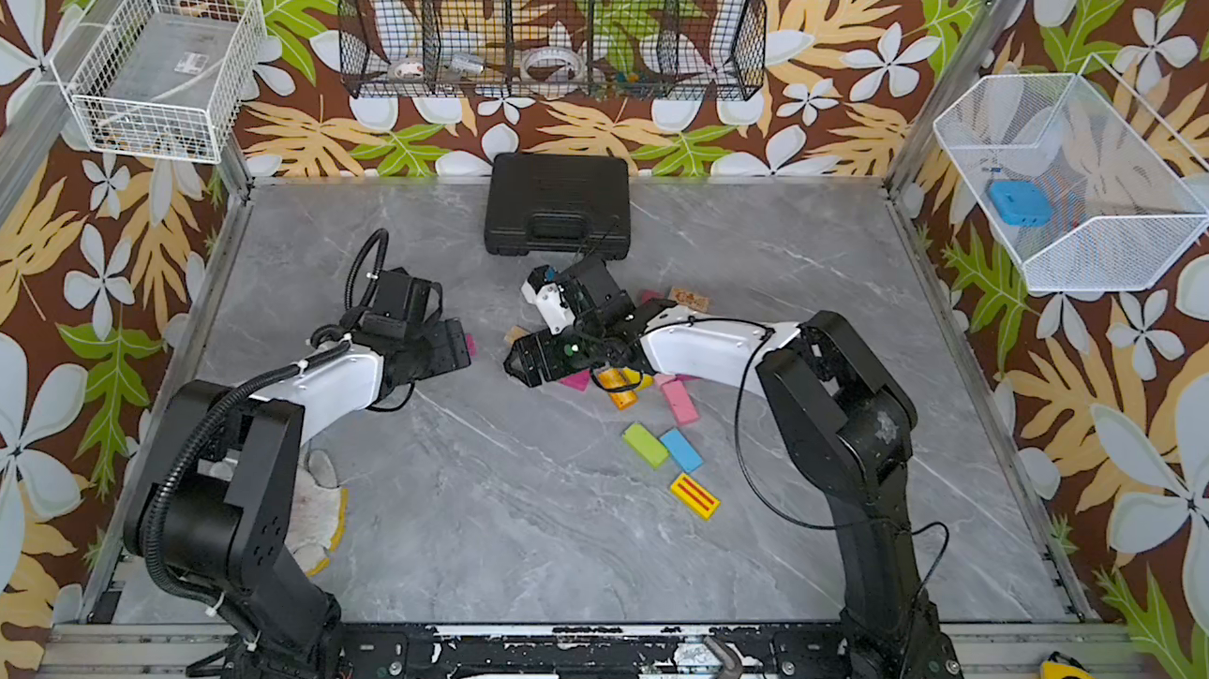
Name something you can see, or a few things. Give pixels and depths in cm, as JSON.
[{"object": "grey metal bracket", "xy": [730, 665], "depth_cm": 75.2}, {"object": "yellow red striped block", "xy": [707, 504], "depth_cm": 87.2}, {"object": "green block", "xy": [642, 442], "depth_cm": 91.7}, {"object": "blue block", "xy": [689, 458], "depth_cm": 90.6}, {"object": "black plastic tool case", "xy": [574, 204], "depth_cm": 114.4}, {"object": "black base rail", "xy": [810, 667], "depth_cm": 75.6}]
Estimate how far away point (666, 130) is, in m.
1.184
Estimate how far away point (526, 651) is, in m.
0.774
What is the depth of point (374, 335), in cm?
75.8
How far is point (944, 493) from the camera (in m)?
0.886
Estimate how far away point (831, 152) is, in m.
1.220
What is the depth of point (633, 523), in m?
0.860
